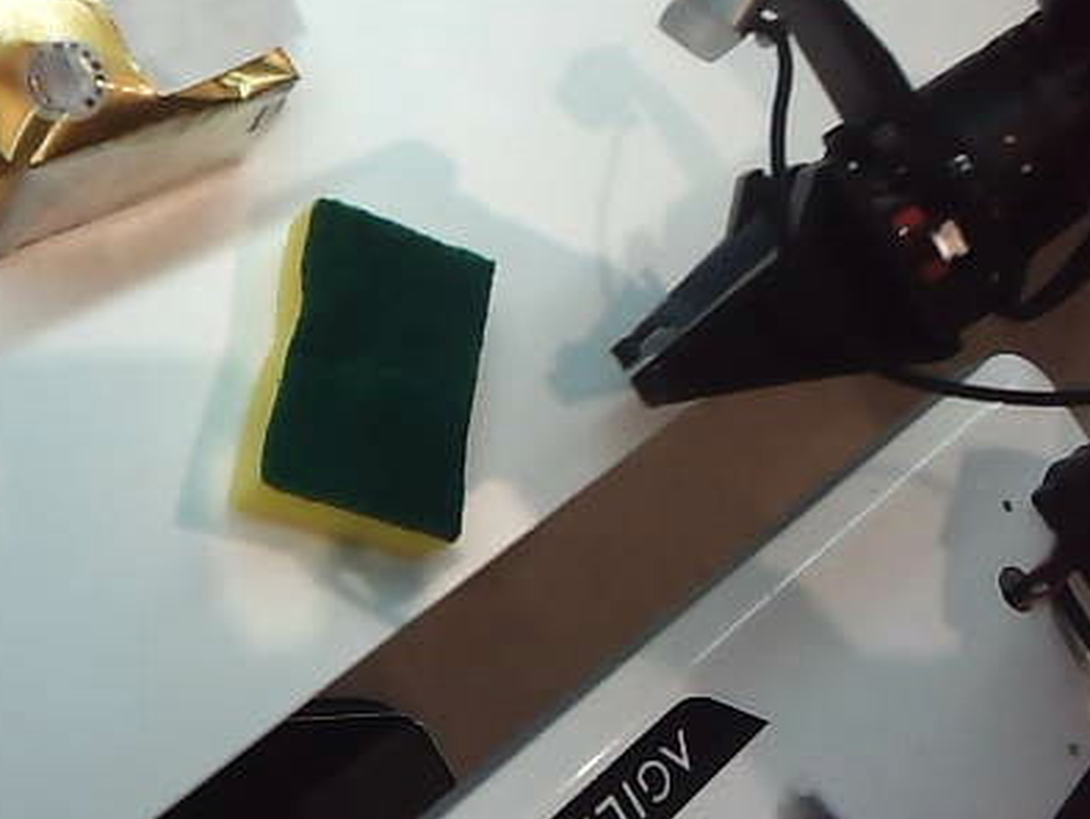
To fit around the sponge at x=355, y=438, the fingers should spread 70 mm.
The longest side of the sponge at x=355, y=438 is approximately 106 mm.
